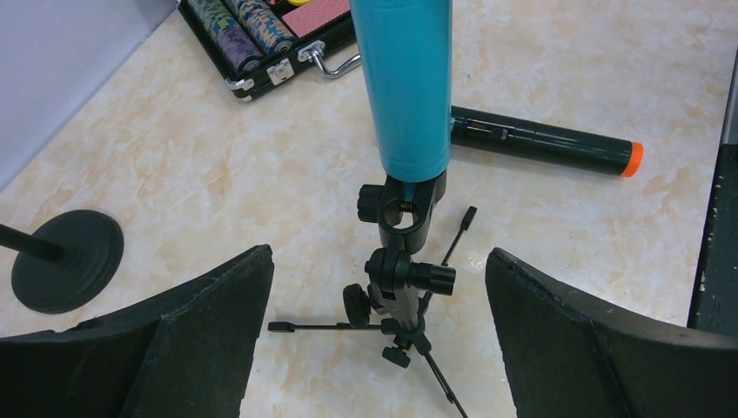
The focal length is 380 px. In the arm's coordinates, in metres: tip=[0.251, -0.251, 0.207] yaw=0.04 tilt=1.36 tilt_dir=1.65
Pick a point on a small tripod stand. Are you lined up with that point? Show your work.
Small tripod stand: at (400, 276)
Spot straight below the gripper: (376, 260)
Error right in the image ≈ 0.010 m
Error up in the image ≈ -0.007 m
Image right, in the arm's axes = (cos(yaw), sin(yaw)) = (cos(0.04), sin(0.04)) = (0.999, 0.040)
Image up, in the arm's axes = (-sin(yaw), cos(yaw)) = (-0.040, 0.999)
Move = error right × image right + error up × image up = 0.010 × (0.999, 0.040) + (-0.007) × (-0.040, 0.999) = (0.010, -0.007) m
New position = tip + move = (0.251, -0.251) + (0.010, -0.007) = (0.261, -0.258) m
Distance to move = √(0.010² + (-0.007)²) = 0.012 m
Lined up (within 0.02 m)? 0.012 < 0.02, so yes
